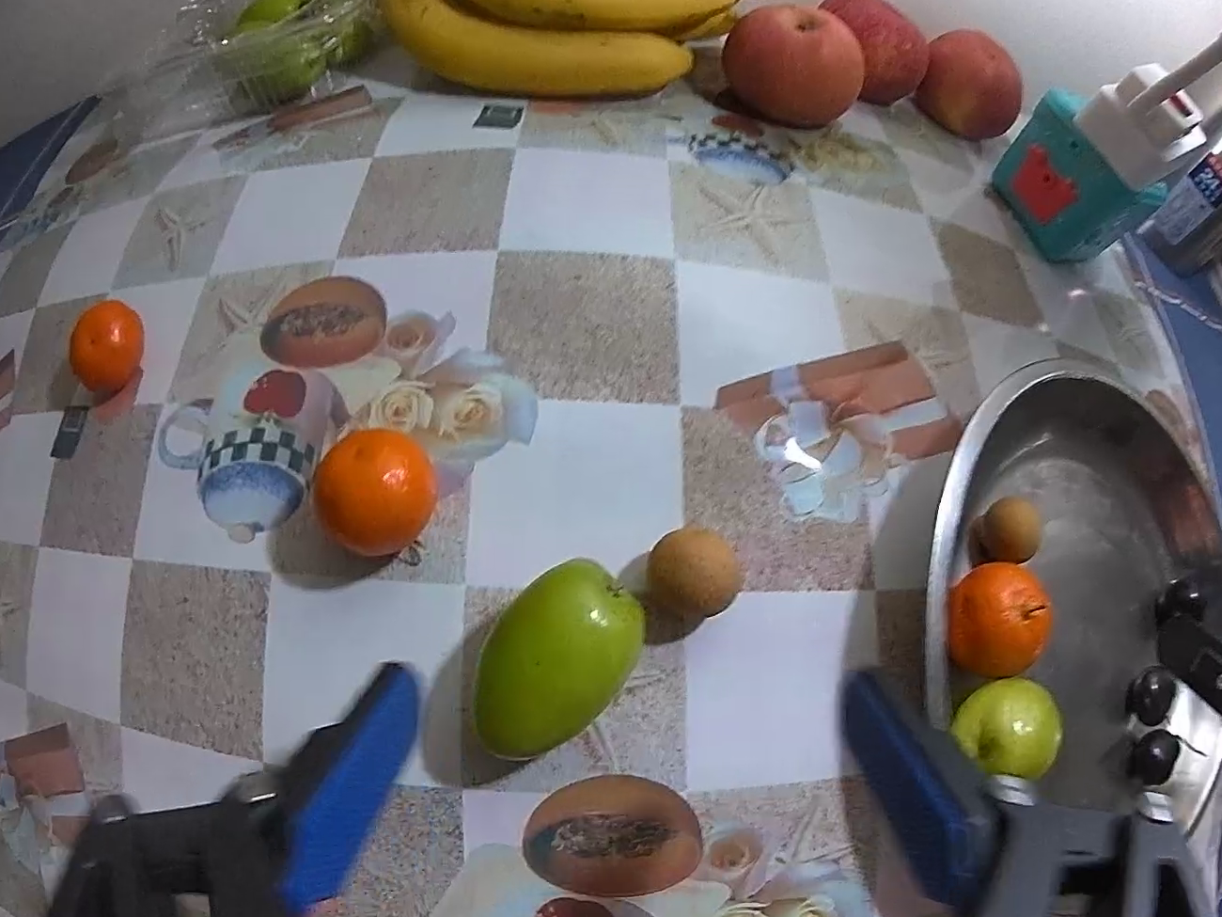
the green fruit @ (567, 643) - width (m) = 0.03
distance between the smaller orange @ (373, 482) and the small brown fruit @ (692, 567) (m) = 0.09
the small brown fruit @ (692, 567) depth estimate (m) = 0.15
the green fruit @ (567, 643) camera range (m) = 0.13
